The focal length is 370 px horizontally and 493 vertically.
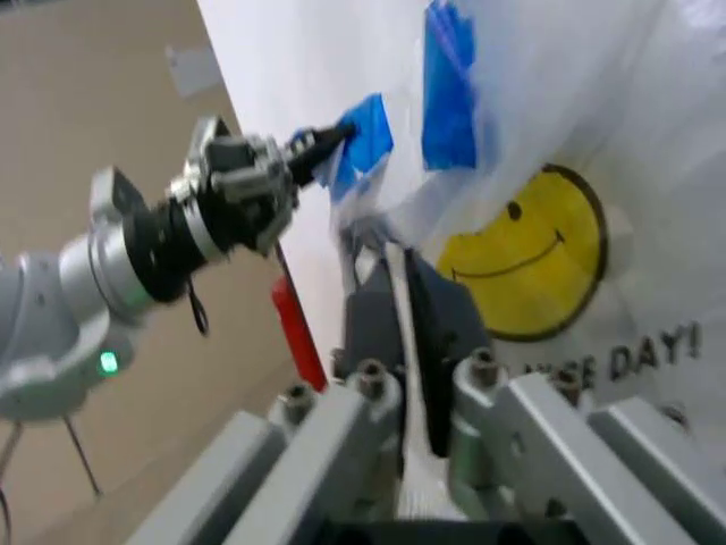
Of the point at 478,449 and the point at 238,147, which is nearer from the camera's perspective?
the point at 478,449

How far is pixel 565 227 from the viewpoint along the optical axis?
0.304m

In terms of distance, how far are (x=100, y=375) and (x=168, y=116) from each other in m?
2.126

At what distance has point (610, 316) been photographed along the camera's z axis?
28.9 cm

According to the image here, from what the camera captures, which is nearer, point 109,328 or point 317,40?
point 109,328

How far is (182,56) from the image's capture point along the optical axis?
2.121 m

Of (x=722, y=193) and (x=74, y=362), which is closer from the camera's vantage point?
(x=722, y=193)

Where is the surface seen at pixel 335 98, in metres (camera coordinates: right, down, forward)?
(-0.041, -0.217, 0.596)

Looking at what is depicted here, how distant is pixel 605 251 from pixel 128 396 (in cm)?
242.1

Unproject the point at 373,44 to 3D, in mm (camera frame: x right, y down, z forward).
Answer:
(17, -231, 487)

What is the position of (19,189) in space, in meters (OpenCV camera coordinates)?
(-1.725, -0.331, 1.829)

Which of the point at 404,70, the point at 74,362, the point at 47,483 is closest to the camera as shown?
the point at 74,362

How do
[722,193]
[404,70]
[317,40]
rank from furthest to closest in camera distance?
[317,40] > [404,70] > [722,193]

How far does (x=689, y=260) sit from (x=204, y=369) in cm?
238.4

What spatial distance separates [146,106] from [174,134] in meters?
0.174

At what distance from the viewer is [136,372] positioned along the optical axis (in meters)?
2.125

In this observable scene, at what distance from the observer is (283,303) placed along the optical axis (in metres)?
1.112

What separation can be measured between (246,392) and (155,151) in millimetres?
1215

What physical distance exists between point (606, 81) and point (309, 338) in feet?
3.065

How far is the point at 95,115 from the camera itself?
1.954 metres

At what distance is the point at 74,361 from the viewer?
308mm

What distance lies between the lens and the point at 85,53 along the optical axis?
1929 mm

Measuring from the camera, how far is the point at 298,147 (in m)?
0.307
